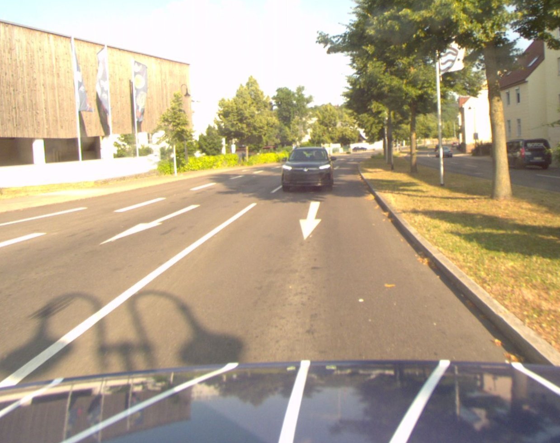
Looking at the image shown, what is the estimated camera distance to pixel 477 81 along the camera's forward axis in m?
16.7

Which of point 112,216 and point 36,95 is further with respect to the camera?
point 36,95

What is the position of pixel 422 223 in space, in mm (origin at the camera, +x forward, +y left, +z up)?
(8203, -2883, -12)

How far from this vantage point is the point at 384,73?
1871 cm

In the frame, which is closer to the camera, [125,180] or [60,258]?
[60,258]

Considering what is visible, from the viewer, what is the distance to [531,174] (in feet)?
63.7

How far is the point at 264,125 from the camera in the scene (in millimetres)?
38452

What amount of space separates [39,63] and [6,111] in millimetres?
3314

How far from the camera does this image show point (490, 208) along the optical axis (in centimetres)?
886

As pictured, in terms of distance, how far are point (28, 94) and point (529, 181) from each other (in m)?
25.1

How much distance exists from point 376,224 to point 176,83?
27.7 meters

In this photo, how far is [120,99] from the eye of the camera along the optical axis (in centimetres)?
2741

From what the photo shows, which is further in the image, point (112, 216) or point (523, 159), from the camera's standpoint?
point (523, 159)

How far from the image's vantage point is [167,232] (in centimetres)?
901

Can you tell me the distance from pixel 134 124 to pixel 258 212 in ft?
69.3

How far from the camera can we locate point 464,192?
42.0ft

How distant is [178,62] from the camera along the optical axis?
32.1 meters

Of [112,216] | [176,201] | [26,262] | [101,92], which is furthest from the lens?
[101,92]

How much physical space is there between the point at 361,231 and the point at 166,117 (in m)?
22.0

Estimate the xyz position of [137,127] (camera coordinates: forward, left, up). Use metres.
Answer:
(26.75, 9.18, 6.18)

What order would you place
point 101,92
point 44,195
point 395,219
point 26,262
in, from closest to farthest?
point 26,262
point 395,219
point 44,195
point 101,92

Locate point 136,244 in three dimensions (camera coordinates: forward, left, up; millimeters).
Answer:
(8043, 2642, -373)

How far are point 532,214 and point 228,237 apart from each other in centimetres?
612
